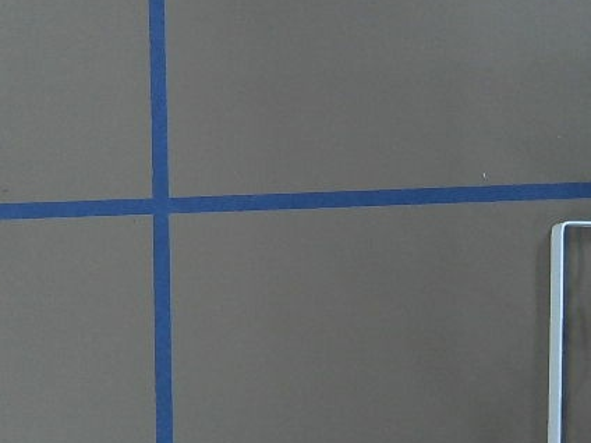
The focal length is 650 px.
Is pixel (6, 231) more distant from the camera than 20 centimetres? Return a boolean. true
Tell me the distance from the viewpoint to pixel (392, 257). 40.5 centimetres
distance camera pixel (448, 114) 41.6 centimetres
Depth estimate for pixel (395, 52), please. 42.0 centimetres
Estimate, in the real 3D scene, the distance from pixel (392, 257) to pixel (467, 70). 12.9 centimetres
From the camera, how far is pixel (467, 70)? 41.9 centimetres
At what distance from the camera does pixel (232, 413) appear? 39.3 centimetres
